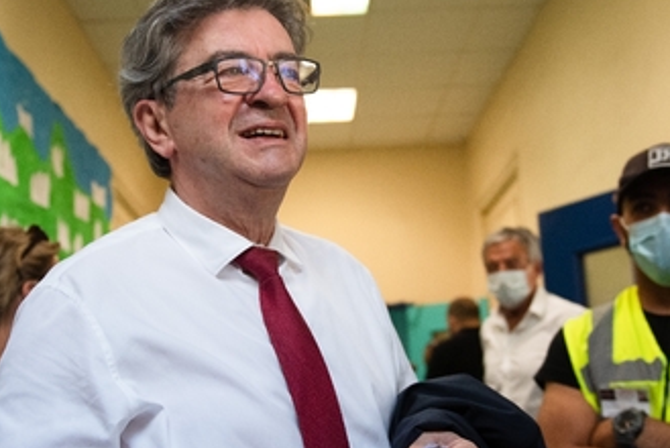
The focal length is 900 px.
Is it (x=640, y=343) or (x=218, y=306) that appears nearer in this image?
(x=218, y=306)

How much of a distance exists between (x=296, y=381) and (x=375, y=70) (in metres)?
4.20

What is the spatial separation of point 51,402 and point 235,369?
8.3 inches

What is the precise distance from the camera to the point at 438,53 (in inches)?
198

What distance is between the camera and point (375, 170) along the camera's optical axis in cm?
688

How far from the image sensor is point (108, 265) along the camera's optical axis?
111 cm

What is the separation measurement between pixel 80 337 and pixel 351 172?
587 centimetres

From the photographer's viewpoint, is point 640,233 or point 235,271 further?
point 640,233

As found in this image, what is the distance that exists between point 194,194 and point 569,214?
2.98 meters

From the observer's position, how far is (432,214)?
22.7 feet

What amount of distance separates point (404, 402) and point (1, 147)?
213 cm

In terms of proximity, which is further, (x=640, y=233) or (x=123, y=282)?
(x=640, y=233)

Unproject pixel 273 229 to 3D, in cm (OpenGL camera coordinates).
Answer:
(-9, -1, -130)

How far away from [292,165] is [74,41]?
101 inches

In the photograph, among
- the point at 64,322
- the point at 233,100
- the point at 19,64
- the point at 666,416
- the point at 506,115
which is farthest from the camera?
the point at 506,115

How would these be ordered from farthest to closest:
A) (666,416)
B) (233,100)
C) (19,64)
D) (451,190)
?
(451,190) > (19,64) > (666,416) > (233,100)

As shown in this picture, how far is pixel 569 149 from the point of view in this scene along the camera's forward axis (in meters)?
4.61

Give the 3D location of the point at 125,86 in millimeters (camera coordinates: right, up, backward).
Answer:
(-313, 205, -1357)

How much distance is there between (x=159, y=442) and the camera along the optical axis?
3.32 feet

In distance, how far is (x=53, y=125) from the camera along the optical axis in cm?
351

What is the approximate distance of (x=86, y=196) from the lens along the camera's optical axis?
3.91 meters

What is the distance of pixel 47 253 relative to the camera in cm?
218

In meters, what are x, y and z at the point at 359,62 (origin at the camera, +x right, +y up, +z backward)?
(0.14, 0.89, -5.00)
